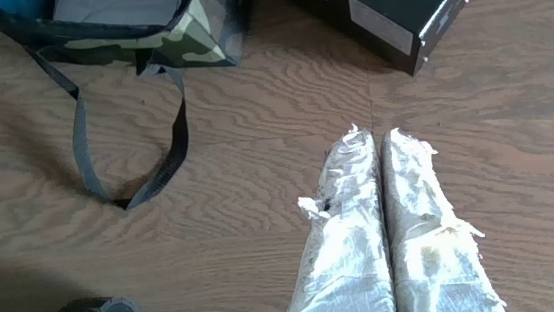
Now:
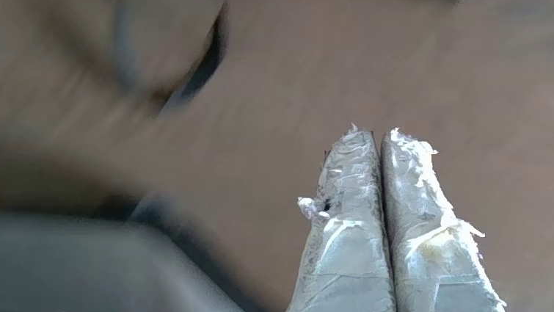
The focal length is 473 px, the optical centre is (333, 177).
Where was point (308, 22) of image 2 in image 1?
[267, 113]
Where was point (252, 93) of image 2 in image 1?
[216, 187]
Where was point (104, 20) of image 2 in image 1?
[64, 131]
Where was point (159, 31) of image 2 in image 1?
[120, 136]
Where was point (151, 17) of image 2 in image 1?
[111, 123]
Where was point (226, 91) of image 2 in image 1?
[189, 188]
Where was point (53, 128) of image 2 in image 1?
[9, 245]
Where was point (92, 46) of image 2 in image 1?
[51, 157]
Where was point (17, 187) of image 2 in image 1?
out of view
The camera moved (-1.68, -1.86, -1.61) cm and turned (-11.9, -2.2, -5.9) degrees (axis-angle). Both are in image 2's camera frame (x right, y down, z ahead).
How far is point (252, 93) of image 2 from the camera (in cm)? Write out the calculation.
Match in image 1: (216, 187)
Lens distortion: small
With the camera's turn undone = (216, 187) rotated by (11.9, 2.2, 5.9) degrees = (238, 77)
Disparity in y = 77 − 93 = -16 px
Pixels from centre = 77 − 177 = -100 px
Depth = (focal length × move down − pixels from centre × move ahead) / disparity = (473 × (-1.86) − (-100) × (-1.61)) / (-16) = (-879.78 − 161) / (-16) = -1040.78 / (-16) = 65.0 cm
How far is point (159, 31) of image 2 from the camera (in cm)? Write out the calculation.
Match in image 1: (120, 136)
Lens distortion: small
With the camera's turn undone = (120, 136) rotated by (11.9, 2.2, 5.9) degrees = (143, 14)
Disparity in y = 14 − 31 = -17 px
Pixels from centre = 14 − 177 = -163 px
Depth = (focal length × move down − pixels from centre × move ahead) / disparity = (473 × (-1.86) − (-163) × (-1.61)) / (-17) = (-879.78 − 262.43) / (-17) = -1142.21 / (-17) = 67.2 cm
